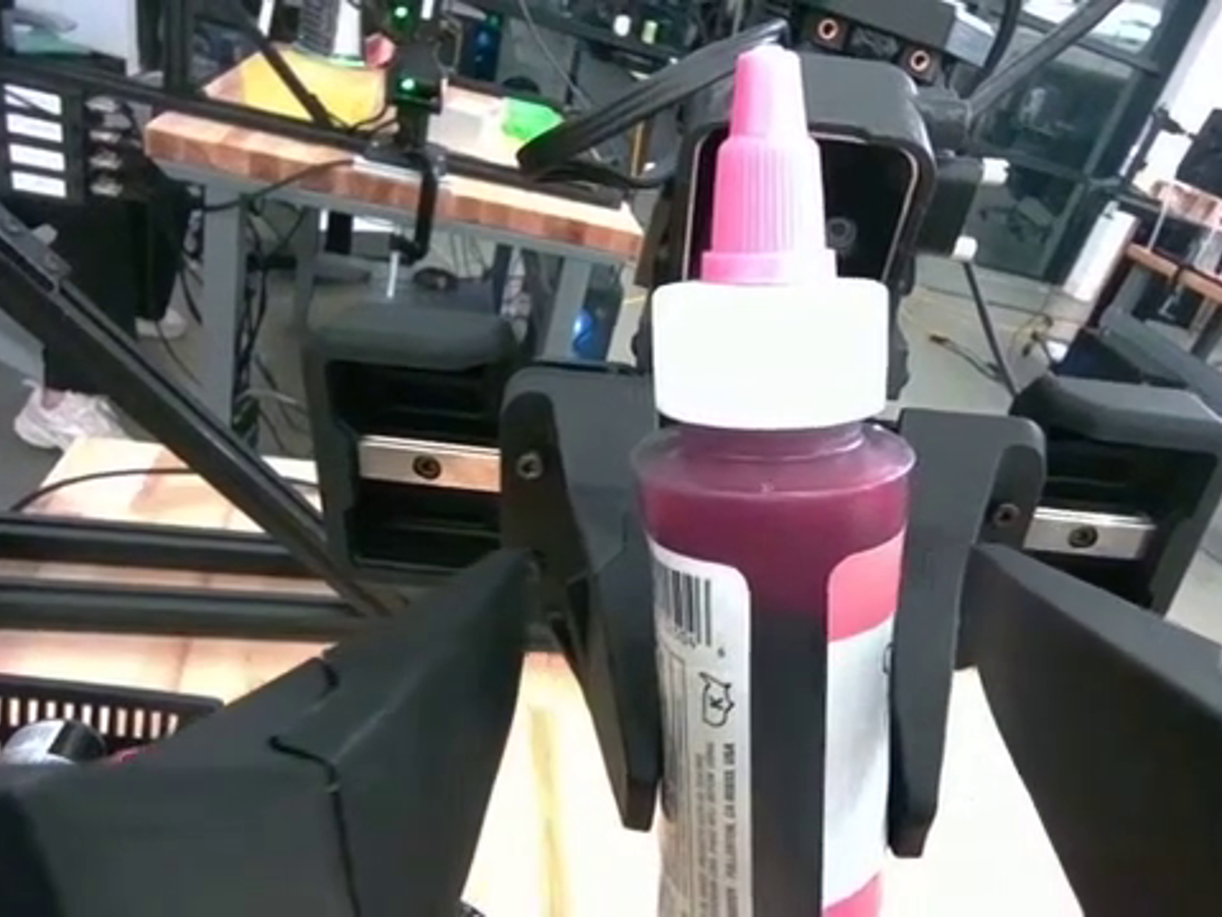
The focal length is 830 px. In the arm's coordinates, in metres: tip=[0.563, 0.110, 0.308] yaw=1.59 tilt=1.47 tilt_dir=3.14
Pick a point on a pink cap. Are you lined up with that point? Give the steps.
Pink cap: pixel (770, 245)
Where the gripper would land, going straight down: (771, 598)
Error right in the image ≈ -0.012 m
Error up in the image ≈ 0.003 m
Image right, in the arm's axes = (cos(yaw), sin(yaw)) = (cos(1.59), sin(1.59)) = (-0.019, 1.000)
Image up, in the arm's axes = (-sin(yaw), cos(yaw)) = (-1.000, -0.019)
Move = error right × image right + error up × image up = -0.012 × (-0.019, 1.000) + 0.003 × (-1.000, -0.019) = (-0.003, -0.012) m
Goal = tip + move = (0.563, 0.110) + (-0.003, -0.012) = (0.560, 0.098) m
Length of the move = √((-0.003)² + (-0.012)²) = 0.012 m
Lined up (within 0.02 m)? 0.012 < 0.02, so yes
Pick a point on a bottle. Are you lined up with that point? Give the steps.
Bottle: pixel (775, 475)
Where the gripper would land, going straight down: (771, 598)
Error right in the image ≈ -0.006 m
Error up in the image ≈ -0.008 m, ignoring height (the point only appears above the landing spot because of the viewpoint)
Image right, in the arm's axes = (cos(yaw), sin(yaw)) = (cos(1.59), sin(1.59)) = (-0.019, 1.000)
Image up, in the arm's axes = (-sin(yaw), cos(yaw)) = (-1.000, -0.019)
Move = error right × image right + error up × image up = -0.006 × (-0.019, 1.000) + (-0.008) × (-1.000, -0.019) = (0.008, -0.006) m
Goal = tip + move = (0.563, 0.110) + (0.008, -0.006) = (0.571, 0.104) m
Length of the move = √(0.008² + (-0.006)²) = 0.010 m
Lined up (within 0.02 m)? 0.010 < 0.02, so yes
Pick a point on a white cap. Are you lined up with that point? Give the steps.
White cap: pixel (770, 352)
Where the gripper would land, going straight down: (771, 598)
Error right in the image ≈ -0.010 m
Error up in the image ≈ -0.005 m, ignoring height (the point only appears above the landing spot because of the viewpoint)
Image right, in the arm's axes = (cos(yaw), sin(yaw)) = (cos(1.59), sin(1.59)) = (-0.019, 1.000)
Image up, in the arm's axes = (-sin(yaw), cos(yaw)) = (-1.000, -0.019)
Move = error right × image right + error up × image up = -0.010 × (-0.019, 1.000) + (-0.005) × (-1.000, -0.019) = (0.005, -0.010) m
Goal = tip + move = (0.563, 0.110) + (0.005, -0.010) = (0.568, 0.100) m
Length of the move = √(0.005² + (-0.010)²) = 0.011 m
Lined up (within 0.02 m)? 0.011 < 0.02, so yes
